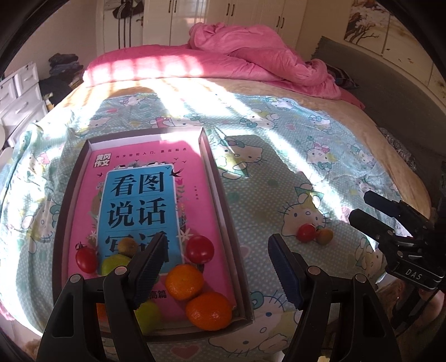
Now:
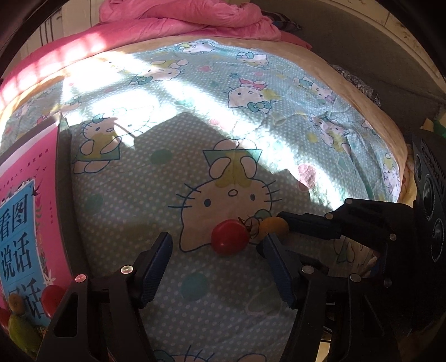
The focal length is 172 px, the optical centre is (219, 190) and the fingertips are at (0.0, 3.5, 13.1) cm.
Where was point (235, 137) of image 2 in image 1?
[310, 183]
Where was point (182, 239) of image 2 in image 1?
[283, 229]
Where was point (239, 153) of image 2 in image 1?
[312, 193]
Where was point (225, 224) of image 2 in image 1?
[306, 224]
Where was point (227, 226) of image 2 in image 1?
[307, 226]
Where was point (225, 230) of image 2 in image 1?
[305, 228]
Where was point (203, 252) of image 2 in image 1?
[291, 239]
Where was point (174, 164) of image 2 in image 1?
[280, 190]
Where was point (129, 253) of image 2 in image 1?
[255, 229]
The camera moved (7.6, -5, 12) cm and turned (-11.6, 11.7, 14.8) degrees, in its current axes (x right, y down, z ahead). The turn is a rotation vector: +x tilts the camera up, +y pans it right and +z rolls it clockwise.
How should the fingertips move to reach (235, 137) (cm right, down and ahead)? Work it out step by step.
Same point in image 1: (310, 183)
Lens distortion: too large to triangulate
Depth by eye ~ 18.7 cm
Right of the camera ~ 1.7 cm
Down from the camera ~ -6.0 cm
From the fingertips = (right, down, depth) - fingertips = (1.7, -6.0, 18.7) - (0.0, 3.5, 13.1) = (1.7, -9.5, 5.6) cm
Between the fingers? no
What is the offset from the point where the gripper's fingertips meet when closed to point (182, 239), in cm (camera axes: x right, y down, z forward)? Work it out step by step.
Same point in image 1: (283, 229)
Lens distortion: too large to triangulate
Depth by eye ~ 12.9 cm
Right of the camera ~ -2.9 cm
Down from the camera ~ 3.8 cm
From the fingertips = (right, down, depth) - fingertips = (-2.9, 3.8, 12.9) - (0.0, 3.5, 13.1) = (-2.9, 0.3, -0.2) cm
Between the fingers? maybe
